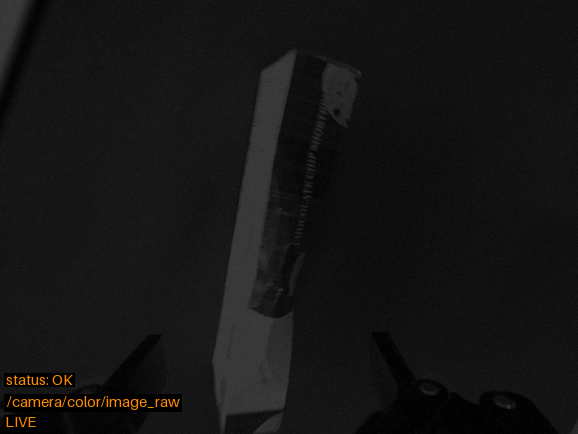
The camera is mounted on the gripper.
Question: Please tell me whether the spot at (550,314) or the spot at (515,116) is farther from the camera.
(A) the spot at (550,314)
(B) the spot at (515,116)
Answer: A

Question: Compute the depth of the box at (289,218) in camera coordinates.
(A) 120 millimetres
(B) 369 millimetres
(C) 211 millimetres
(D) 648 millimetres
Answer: C

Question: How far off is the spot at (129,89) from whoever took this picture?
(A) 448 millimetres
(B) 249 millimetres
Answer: B

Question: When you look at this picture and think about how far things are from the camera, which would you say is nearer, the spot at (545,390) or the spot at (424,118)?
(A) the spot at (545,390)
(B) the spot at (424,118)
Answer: B

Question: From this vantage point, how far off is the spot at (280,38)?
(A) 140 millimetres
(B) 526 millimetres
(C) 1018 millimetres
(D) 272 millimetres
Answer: D

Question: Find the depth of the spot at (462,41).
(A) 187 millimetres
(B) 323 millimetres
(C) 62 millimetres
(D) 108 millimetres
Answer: B

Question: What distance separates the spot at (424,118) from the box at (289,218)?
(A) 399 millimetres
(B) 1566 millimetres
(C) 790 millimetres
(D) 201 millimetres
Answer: D

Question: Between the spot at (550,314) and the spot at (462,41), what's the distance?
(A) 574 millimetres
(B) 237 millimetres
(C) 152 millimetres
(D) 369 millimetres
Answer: D

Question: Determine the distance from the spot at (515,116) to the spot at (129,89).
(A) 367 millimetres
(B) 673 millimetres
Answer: A

